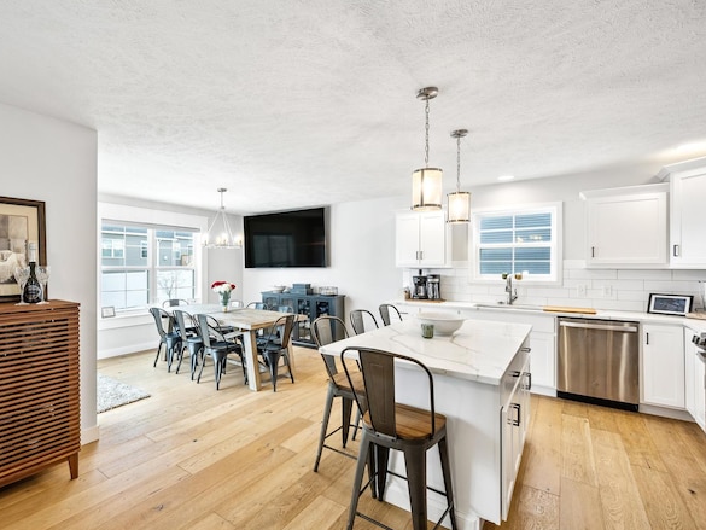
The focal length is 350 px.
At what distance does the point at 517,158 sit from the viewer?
11.5 feet

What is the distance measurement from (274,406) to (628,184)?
442cm

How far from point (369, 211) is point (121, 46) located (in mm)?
4270

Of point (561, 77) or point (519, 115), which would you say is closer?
point (561, 77)

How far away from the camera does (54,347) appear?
6.88ft

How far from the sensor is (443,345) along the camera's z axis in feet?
7.14

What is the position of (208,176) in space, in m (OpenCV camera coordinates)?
(-1.74, -1.05, 4.08)

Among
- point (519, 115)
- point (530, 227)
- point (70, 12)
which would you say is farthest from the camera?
point (530, 227)

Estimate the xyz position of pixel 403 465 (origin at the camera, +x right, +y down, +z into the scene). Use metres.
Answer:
(0.29, 1.17, 2.02)

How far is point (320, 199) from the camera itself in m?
5.59

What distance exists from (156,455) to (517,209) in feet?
14.9

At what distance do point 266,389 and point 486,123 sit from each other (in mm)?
3410

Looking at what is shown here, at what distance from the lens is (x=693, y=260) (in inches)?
130

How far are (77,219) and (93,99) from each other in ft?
3.03

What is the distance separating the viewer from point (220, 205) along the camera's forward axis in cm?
593

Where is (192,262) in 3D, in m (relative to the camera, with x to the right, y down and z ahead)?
(-3.01, -0.04, 6.35)

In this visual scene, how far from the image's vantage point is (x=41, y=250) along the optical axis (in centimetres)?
235

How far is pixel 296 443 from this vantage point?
2.72 meters

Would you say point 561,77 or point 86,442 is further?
point 86,442

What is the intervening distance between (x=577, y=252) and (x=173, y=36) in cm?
438

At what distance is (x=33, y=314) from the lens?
2007 mm

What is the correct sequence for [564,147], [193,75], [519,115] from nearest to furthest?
1. [193,75]
2. [519,115]
3. [564,147]

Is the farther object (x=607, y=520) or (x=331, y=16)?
(x=607, y=520)
